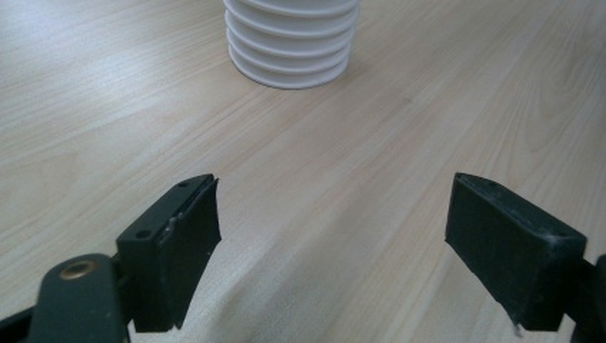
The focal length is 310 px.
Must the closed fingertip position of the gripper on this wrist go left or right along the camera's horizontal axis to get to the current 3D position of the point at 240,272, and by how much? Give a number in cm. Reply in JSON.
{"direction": "left", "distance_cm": 3.6}

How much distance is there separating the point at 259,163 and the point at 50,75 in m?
0.142

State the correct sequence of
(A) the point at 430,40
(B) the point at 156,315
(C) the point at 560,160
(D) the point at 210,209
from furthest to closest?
(A) the point at 430,40 → (C) the point at 560,160 → (D) the point at 210,209 → (B) the point at 156,315

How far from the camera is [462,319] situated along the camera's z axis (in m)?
0.125

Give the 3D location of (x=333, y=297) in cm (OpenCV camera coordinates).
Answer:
(1.3, 5.1, 12.5)

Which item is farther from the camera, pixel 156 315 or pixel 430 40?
pixel 430 40

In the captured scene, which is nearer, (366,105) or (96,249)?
(96,249)

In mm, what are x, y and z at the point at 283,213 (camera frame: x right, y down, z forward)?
(-8, 20, 146)

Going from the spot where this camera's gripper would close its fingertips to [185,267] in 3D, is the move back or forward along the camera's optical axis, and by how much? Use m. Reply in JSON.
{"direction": "back", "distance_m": 0.038}

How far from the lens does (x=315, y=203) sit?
0.497ft

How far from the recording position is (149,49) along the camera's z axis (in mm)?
212

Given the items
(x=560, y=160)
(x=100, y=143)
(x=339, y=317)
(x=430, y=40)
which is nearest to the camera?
(x=339, y=317)

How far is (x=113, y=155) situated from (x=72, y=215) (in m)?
0.035

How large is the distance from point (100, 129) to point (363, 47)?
0.191 metres

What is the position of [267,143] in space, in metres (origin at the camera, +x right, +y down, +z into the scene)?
(-0.019, -0.015, 0.172)

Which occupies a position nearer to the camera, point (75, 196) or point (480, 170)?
point (75, 196)

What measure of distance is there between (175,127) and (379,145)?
0.116m

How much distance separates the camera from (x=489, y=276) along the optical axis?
0.076m

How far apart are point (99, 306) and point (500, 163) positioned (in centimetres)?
20.2

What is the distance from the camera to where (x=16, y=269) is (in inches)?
4.68

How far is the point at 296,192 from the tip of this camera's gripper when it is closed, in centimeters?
4.4

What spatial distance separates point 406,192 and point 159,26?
0.699 feet

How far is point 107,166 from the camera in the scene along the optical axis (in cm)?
15.2

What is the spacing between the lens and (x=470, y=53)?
0.850 ft

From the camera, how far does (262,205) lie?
5.81 inches

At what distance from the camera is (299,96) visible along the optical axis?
19.9cm

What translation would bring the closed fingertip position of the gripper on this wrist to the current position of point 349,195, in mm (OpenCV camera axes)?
(13, 6, 44)
